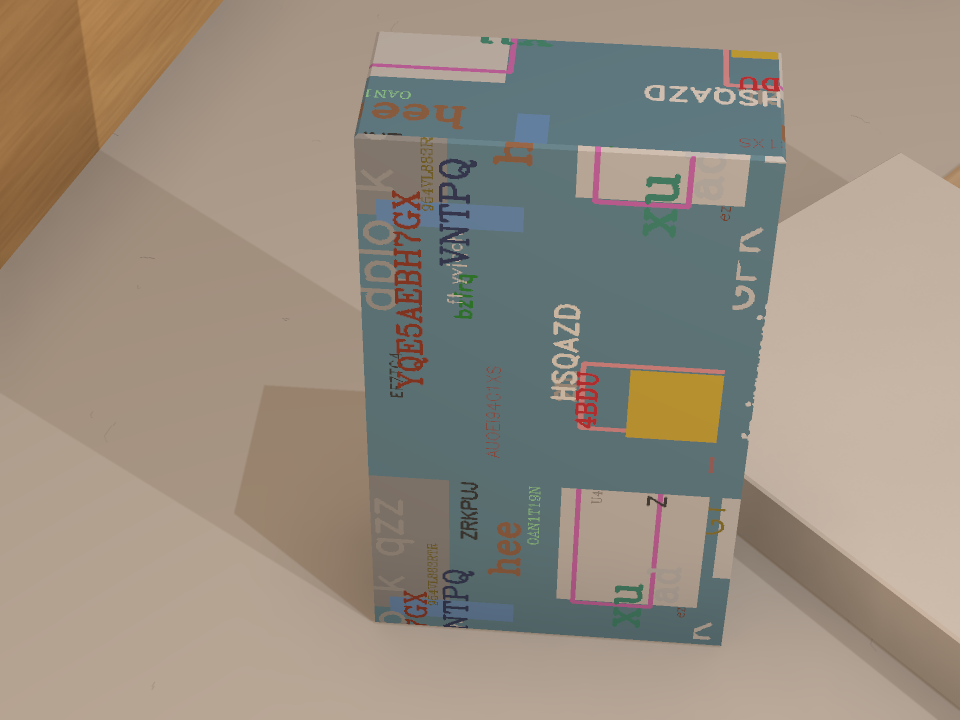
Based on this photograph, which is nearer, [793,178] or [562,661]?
[562,661]

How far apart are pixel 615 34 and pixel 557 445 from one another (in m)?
0.298

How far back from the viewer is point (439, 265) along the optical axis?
1.514 feet

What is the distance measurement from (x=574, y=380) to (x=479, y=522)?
0.056m

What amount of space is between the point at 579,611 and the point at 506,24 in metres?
0.295

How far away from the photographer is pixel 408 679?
53.5cm

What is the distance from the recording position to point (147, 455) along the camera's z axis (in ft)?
1.951

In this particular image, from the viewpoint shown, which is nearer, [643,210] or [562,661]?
[643,210]

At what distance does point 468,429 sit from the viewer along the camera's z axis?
1.627 feet

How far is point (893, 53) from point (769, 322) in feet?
0.621

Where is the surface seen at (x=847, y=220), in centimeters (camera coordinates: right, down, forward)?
(11.5, -4.4, 63.9)

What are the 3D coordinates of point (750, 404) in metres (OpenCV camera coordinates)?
(0.064, 0.011, 0.482)

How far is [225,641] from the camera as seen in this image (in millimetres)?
544

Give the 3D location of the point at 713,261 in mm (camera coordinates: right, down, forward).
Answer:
(52, -22, 454)

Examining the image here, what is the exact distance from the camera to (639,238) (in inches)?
17.77

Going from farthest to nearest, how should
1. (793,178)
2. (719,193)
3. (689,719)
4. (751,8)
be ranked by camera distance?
(751,8)
(793,178)
(689,719)
(719,193)

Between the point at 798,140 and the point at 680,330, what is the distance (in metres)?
0.259

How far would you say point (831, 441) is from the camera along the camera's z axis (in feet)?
1.861

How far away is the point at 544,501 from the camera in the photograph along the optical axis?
0.511 meters

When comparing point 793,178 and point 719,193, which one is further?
point 793,178

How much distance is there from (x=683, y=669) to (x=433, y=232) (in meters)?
0.152

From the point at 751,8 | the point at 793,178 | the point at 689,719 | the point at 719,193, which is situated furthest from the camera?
the point at 751,8

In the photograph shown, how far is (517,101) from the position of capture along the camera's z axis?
0.448 meters
